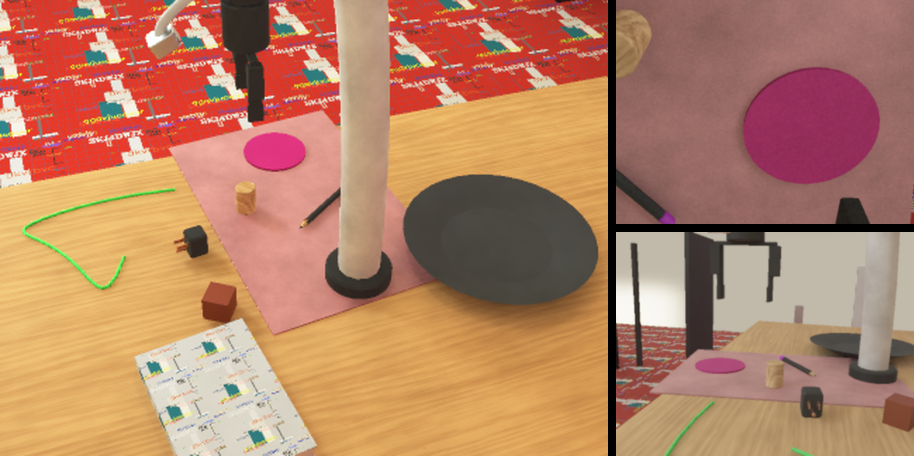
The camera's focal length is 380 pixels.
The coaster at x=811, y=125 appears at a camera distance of 28.4 centimetres.
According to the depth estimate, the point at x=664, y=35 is 24.4 centimetres from the camera.
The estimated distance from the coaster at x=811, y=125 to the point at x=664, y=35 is 12.3 centimetres.
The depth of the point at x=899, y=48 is 26.3 centimetres.
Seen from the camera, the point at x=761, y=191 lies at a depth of 31.8 centimetres.
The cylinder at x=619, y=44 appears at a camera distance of 20.1 centimetres.
